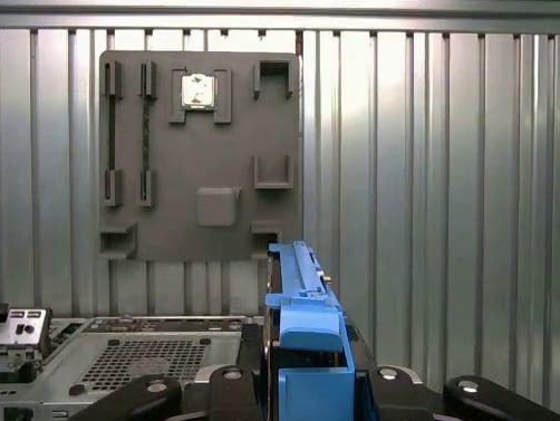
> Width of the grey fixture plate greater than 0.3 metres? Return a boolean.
False
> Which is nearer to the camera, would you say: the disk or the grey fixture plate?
The disk is closer to the camera.
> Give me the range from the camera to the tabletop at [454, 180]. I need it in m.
Roughly 0.484 metres from the viewpoint.
